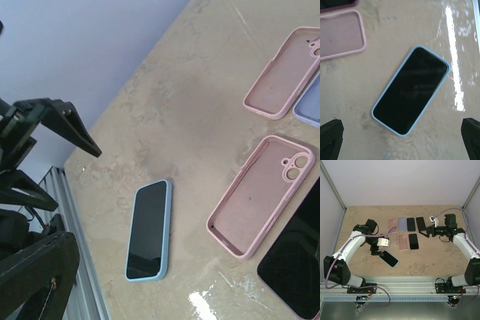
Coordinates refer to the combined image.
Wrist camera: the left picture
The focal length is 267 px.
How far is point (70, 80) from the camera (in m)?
0.70
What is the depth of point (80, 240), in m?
0.52
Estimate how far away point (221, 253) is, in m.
0.33
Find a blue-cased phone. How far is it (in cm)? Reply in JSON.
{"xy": [147, 228], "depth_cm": 40.7}
